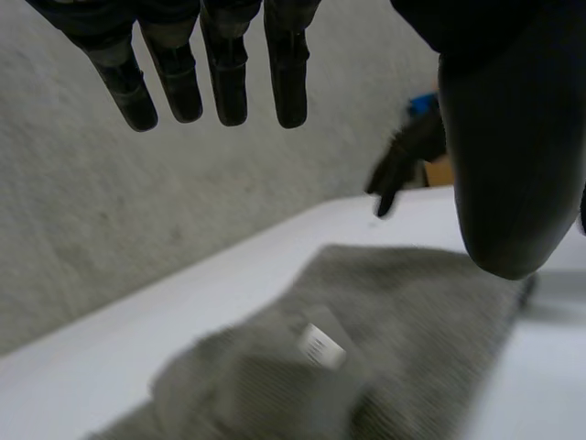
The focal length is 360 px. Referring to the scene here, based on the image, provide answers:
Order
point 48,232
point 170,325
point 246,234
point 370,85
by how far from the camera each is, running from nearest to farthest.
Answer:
point 170,325, point 48,232, point 246,234, point 370,85

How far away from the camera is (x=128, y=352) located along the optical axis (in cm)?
43.1

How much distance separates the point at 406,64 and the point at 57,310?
132.1cm

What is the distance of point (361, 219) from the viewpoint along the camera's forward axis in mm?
767

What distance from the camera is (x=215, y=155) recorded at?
2.568 ft

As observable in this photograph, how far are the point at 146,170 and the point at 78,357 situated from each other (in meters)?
0.354

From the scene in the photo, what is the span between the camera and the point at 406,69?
1323 mm

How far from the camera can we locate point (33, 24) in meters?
0.570

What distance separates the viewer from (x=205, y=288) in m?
0.586

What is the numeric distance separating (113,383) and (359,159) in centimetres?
92.0

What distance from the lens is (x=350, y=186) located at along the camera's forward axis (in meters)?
1.086

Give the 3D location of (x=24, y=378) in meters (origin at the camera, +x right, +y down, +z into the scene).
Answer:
(-0.335, 0.193, 0.443)

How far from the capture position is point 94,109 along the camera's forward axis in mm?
625

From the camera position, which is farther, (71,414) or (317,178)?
(317,178)

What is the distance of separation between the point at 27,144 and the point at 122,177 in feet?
0.482

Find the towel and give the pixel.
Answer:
[411,322]

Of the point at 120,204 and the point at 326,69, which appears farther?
the point at 326,69

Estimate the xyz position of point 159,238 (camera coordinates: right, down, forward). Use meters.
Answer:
(-0.259, 0.030, 0.693)

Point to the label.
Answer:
(315,344)
